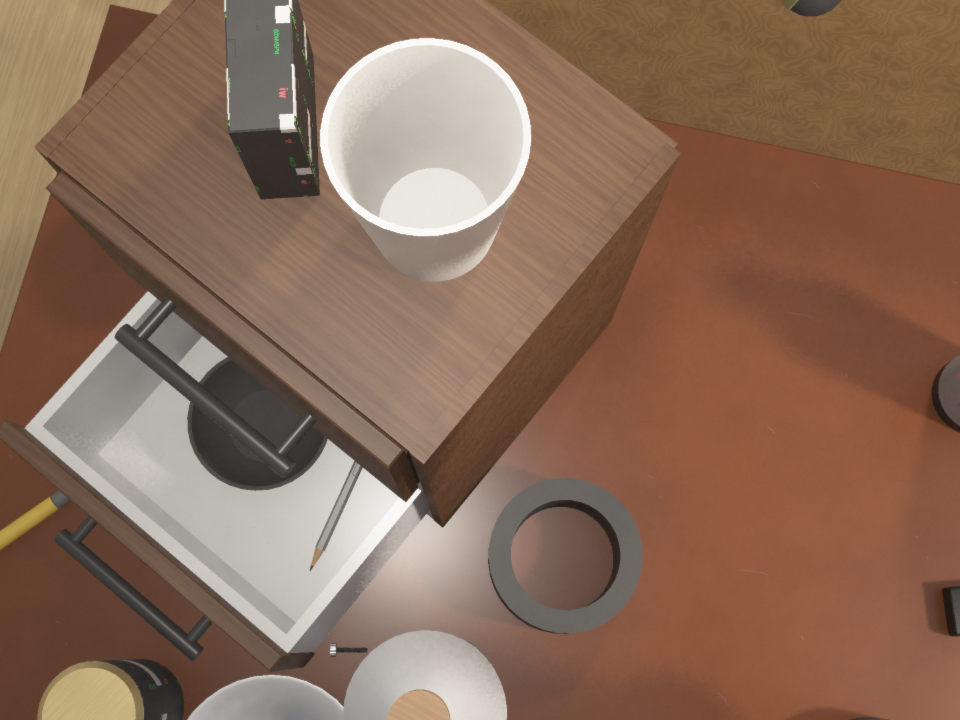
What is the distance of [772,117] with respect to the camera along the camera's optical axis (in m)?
1.470

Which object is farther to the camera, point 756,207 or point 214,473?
point 756,207

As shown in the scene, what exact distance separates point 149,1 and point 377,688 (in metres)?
1.547

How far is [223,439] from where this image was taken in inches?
36.85

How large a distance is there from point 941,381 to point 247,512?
51.7 centimetres

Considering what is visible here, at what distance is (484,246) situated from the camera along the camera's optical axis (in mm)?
590

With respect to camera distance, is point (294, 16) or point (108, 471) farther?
point (108, 471)

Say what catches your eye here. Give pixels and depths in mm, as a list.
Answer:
- box (272, 96): 555 mm
- cup (427, 152): 620 mm

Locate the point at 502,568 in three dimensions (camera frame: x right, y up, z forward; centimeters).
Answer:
(1.6, -14.4, 88.8)

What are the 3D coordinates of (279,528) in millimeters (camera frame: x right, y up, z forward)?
(-145, -122, 930)

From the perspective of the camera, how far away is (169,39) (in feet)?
2.146

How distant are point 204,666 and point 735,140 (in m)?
0.565

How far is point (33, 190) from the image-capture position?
189.2cm

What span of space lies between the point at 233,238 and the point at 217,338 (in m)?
0.088

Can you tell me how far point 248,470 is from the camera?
36.52 inches

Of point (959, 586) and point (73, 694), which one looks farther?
point (959, 586)

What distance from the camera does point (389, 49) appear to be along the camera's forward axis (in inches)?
20.97

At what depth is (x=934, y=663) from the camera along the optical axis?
922 millimetres
